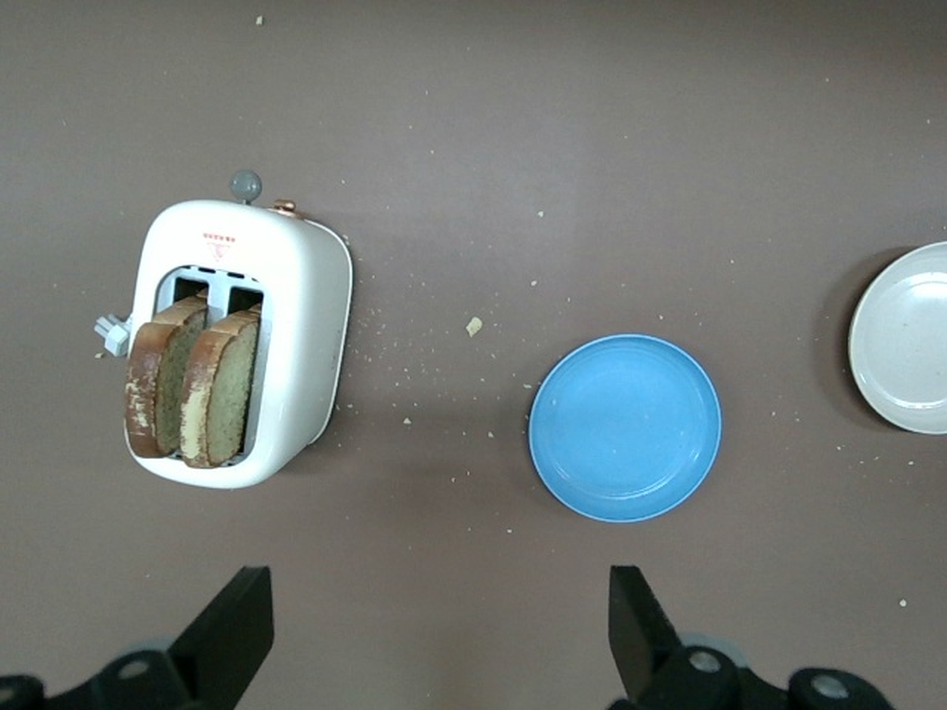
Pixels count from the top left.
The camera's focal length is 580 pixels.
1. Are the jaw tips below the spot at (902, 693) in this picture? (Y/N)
N
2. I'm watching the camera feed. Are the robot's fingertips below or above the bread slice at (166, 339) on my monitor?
below
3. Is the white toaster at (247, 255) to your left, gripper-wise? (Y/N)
Y
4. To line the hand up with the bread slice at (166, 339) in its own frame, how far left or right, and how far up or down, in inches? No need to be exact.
left: 8 in, up: 2 in
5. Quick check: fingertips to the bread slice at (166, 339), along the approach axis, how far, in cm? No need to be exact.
22 cm
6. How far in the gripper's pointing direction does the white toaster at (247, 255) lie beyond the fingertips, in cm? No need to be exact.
27 cm
